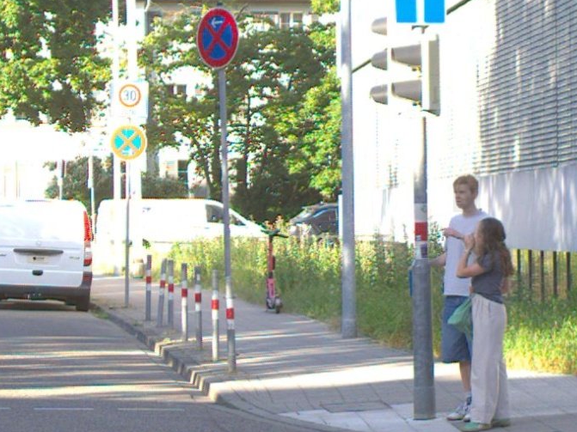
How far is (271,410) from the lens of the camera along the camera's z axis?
81.1 ft

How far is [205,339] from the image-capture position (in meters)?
35.3

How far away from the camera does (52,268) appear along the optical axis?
47.9m

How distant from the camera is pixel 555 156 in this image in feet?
146

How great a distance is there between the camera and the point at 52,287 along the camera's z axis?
47833 millimetres

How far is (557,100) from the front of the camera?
145 ft

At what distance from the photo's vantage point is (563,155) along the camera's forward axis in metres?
43.8

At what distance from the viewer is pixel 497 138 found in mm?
51563

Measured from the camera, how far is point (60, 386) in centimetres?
2828
